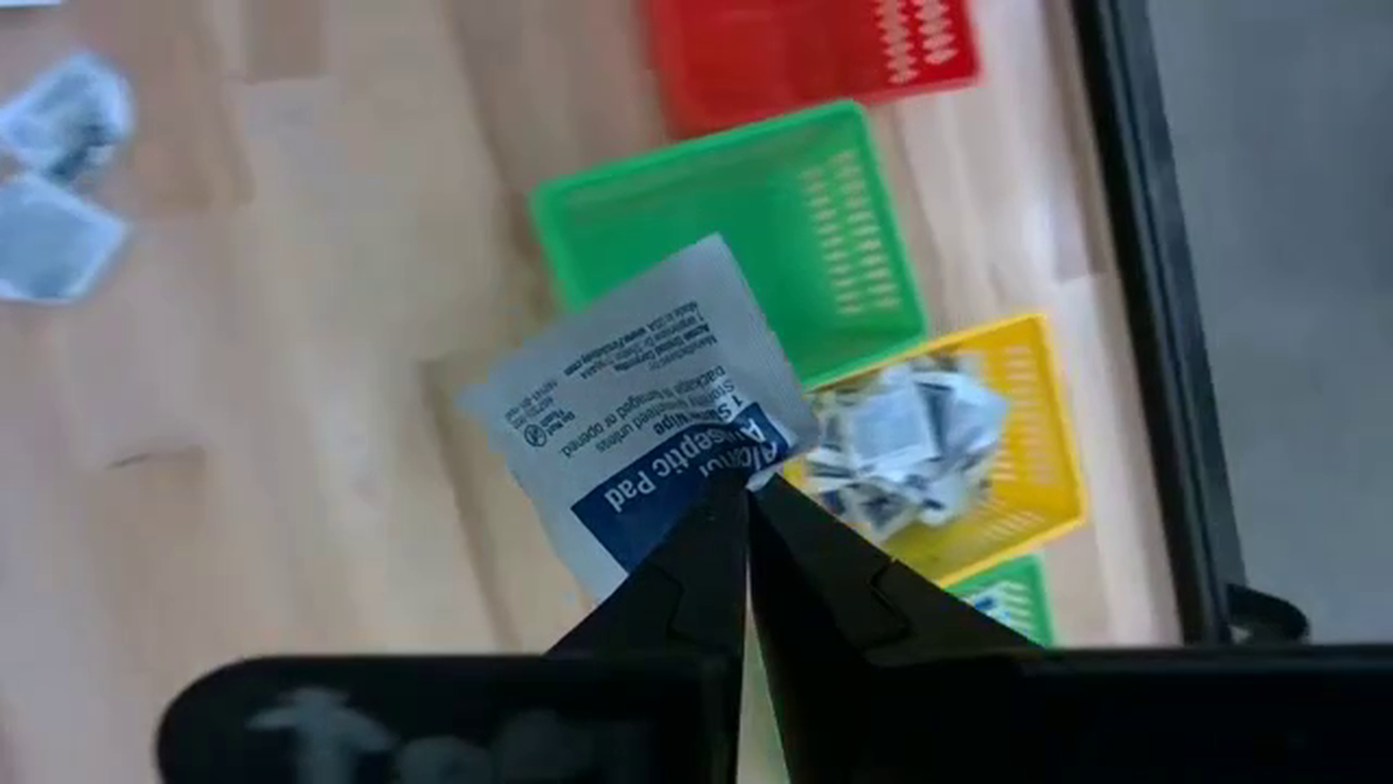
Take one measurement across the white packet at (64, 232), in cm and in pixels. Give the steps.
True size ≈ 4.2 cm
Opposite edges: (64, 190), (64, 301)
Size in pixels = 301 - 190 = 111 px
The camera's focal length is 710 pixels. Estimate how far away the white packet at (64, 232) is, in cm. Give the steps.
Depth = focal length * true size / size in pixels = 710 * 4.2 / 111 = 26.9 cm
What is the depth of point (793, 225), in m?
0.36
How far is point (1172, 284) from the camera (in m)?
0.43
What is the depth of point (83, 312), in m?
0.28
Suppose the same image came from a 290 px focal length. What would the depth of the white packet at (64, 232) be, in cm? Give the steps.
Depth = focal length * true size / size in pixels = 290 * 4.2 / 111 = 11.0 cm
